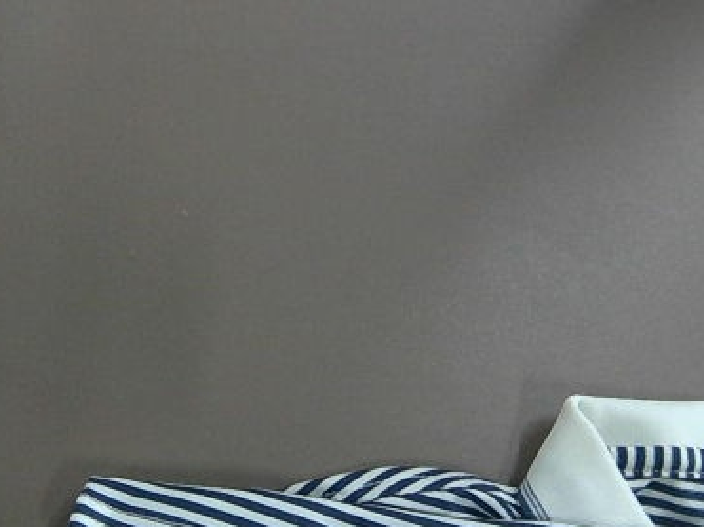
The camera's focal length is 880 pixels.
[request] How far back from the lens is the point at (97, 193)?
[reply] Around 33.3 cm
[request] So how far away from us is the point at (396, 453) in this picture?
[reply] Around 32.3 cm
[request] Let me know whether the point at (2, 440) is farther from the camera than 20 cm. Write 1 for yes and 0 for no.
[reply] 1
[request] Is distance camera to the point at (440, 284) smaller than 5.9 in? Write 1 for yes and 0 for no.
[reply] 0
